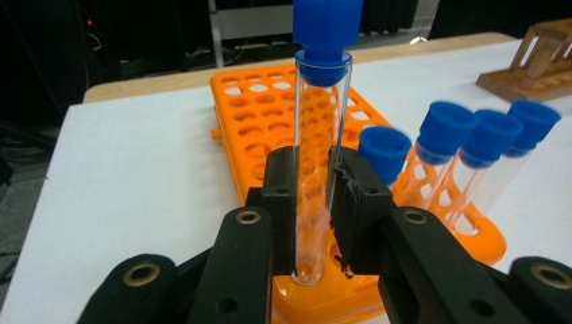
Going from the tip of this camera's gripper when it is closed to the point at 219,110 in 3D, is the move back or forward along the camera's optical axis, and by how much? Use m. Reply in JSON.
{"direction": "forward", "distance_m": 0.131}

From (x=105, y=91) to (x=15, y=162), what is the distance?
3.652 feet

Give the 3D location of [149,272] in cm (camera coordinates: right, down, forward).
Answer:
(-2.8, 2.3, 6.1)

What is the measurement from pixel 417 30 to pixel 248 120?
2.88 m

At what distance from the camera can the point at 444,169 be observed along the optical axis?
0.11m

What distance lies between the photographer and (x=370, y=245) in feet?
0.26

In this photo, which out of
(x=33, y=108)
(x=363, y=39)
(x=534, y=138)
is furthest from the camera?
(x=363, y=39)

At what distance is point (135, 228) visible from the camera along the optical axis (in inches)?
8.21

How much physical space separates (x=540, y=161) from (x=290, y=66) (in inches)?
10.14

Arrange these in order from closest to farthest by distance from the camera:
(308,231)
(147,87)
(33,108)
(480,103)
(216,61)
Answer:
(308,231)
(480,103)
(147,87)
(33,108)
(216,61)

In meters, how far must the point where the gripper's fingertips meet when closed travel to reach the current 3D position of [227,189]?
0.14

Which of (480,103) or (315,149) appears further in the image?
(480,103)

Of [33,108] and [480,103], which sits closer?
[480,103]

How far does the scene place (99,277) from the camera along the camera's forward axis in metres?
0.18

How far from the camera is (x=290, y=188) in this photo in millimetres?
82

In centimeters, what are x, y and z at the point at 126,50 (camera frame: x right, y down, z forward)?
(-96.6, -67.7, 175.6)

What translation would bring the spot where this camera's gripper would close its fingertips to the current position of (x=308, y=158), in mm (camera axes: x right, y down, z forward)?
(-4, -9, -36)

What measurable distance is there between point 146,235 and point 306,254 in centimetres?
15.2

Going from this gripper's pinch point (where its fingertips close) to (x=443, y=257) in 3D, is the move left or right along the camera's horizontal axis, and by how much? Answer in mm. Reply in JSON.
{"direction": "right", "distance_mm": 22}

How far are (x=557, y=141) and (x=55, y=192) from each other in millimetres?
471

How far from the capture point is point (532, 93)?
346 mm

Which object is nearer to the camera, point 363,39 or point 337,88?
point 337,88

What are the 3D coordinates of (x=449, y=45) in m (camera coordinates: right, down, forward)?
(0.322, -0.231, 0.572)

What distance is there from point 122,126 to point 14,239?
0.92 meters

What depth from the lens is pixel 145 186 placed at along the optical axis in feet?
0.79

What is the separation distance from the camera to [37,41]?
1.05 metres

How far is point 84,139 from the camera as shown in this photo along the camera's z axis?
287 mm
